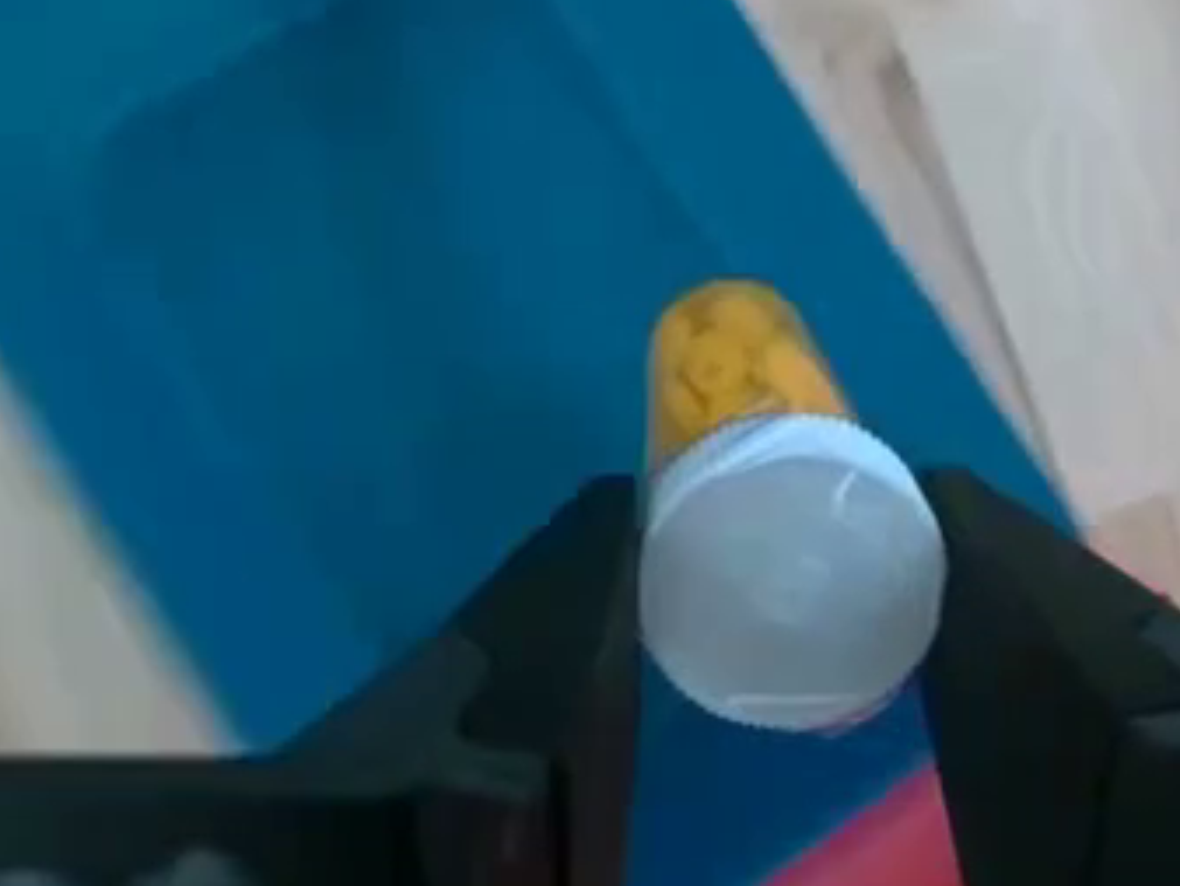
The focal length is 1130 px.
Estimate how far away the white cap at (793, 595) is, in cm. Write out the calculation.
True size ≈ 2.6 cm
Edge pixels: (793, 414), (793, 730)
Apparent size = 730 - 414 = 316 px
Depth = focal length × true size / apparent size = 1130 × 2.6 / 316 = 9.3 cm
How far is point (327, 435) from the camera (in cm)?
23.5
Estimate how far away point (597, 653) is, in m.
0.072
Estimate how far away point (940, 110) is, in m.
0.266
